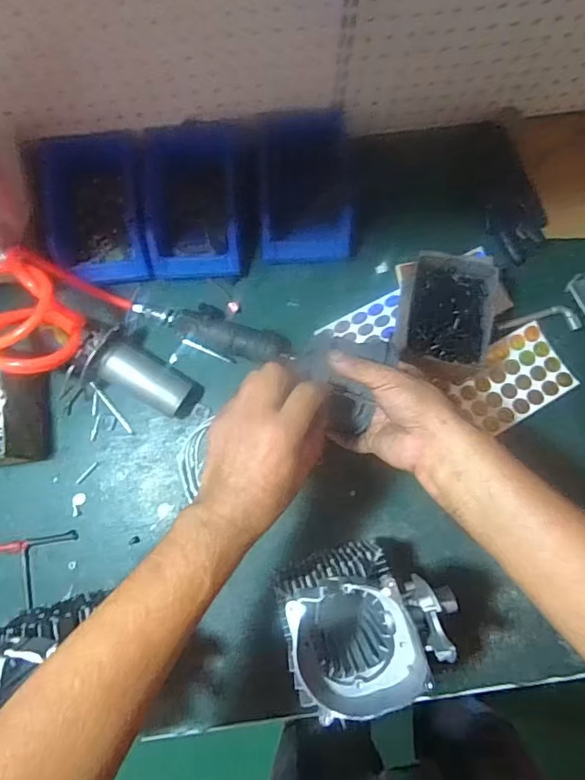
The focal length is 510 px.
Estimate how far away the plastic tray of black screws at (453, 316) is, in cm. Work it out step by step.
Edge pixels: (446, 253), (446, 379)
True size ≈ 15.5 cm
Size in the image = 379 - 253 = 126 px
Depth = focal length · true size / size in the image = 510 · 15.5 / 126 = 62.7 cm
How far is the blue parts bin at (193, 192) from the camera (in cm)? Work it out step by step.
Edge pixels: (188, 124), (196, 279)
True size ≈ 20.3 cm
Size in the image = √((196 - 188)² + (279 - 124)²) = 155 px
Depth = focal length · true size / size in the image = 510 · 20.3 / 155 = 66.8 cm
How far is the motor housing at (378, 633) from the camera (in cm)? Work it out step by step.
Edge pixels: (364, 540), (364, 721)
True size ≈ 18.7 cm
Size in the image = 721 - 540 = 181 px
Depth = focal length · true size / size in the image = 510 · 18.7 / 181 = 52.7 cm
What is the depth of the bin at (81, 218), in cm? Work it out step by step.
Edge pixels: (86, 134), (101, 284)
True size ≈ 19.5 cm
Size in the image = √((101 - 86)² + (284 - 134)²) = 151 px
Depth = focal length · true size / size in the image = 510 · 19.5 / 151 = 65.9 cm
